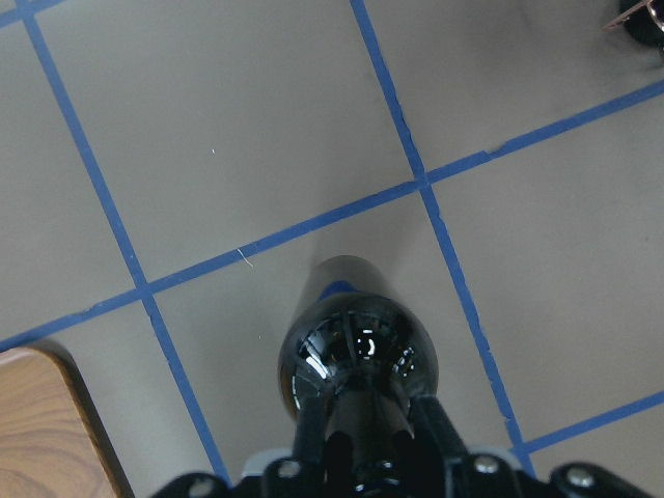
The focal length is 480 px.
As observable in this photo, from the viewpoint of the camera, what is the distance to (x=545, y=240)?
0.384 meters

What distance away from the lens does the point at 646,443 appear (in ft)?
1.304

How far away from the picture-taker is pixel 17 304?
15.41 inches

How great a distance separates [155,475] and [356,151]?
31.8cm

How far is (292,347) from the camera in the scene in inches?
8.73

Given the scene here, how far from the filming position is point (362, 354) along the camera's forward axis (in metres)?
0.206

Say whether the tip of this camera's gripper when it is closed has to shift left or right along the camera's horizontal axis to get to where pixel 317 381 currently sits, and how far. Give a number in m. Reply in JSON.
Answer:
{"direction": "left", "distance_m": 0.020}

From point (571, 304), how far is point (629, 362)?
70 millimetres

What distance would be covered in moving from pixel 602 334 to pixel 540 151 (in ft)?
0.516

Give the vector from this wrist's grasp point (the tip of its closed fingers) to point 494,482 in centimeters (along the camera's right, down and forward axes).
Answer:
(2.4, -0.8, -5.4)

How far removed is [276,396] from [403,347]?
0.702ft

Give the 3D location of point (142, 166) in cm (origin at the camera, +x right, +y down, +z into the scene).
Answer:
(-15.6, -6.3, 38.1)

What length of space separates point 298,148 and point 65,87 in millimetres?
189

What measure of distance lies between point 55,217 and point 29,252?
3.7cm

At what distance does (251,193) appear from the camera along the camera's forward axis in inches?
15.05

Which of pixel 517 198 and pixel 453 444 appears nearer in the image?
pixel 453 444

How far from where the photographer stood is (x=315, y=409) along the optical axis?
148 millimetres

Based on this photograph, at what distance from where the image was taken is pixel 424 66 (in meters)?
0.373

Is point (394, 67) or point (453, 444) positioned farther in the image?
point (394, 67)

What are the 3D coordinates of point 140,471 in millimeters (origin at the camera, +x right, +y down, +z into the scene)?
(-166, 190, 402)

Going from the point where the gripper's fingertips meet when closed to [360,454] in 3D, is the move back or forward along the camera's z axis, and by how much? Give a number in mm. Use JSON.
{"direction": "back", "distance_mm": 26}

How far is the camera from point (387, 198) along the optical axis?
38.2 centimetres

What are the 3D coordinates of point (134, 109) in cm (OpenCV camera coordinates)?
(-16.1, -10.8, 37.8)

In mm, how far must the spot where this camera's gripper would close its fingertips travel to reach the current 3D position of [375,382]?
26

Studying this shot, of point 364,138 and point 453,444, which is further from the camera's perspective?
point 364,138
